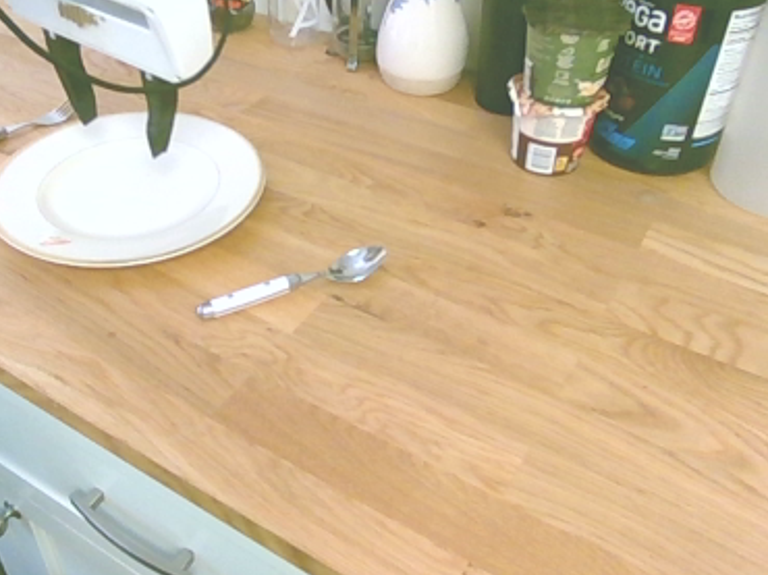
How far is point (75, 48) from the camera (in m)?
0.697
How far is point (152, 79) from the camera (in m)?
0.640
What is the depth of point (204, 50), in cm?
61.5
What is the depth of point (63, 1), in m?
0.637
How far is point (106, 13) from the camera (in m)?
0.613
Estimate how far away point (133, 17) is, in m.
0.601
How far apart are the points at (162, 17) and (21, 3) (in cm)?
17.1
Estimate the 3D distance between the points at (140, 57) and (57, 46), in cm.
11.5
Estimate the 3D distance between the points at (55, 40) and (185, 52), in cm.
15.5
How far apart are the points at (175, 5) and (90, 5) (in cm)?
8.5
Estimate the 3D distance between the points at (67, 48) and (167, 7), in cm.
15.6
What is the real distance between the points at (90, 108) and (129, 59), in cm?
12.7
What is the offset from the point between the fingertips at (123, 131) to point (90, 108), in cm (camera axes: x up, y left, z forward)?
2.2, 3.2, 1.0
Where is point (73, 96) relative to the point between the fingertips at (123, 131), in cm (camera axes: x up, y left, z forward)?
3.0, 4.2, -0.7
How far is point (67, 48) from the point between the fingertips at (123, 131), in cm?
8.5
